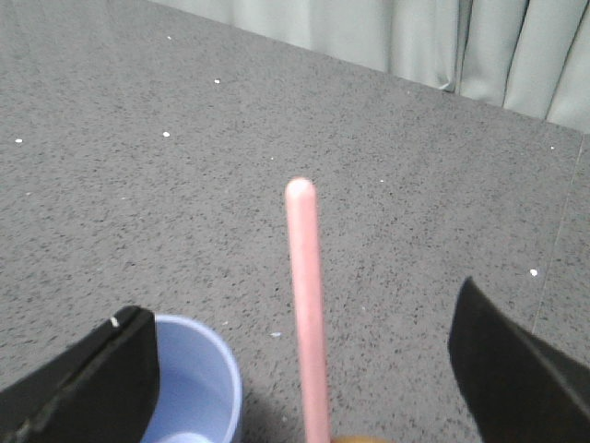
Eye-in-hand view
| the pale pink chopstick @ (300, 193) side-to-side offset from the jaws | 0.1 centimeters to the left |
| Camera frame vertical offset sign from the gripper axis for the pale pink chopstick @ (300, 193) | up |
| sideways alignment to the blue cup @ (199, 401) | 5.3 centimeters to the left |
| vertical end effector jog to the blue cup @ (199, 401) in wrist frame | 10.9 centimeters down |
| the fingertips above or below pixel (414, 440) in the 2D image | above |
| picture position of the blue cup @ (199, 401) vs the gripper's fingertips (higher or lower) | lower |
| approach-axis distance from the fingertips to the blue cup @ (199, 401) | 9.4 centimeters |
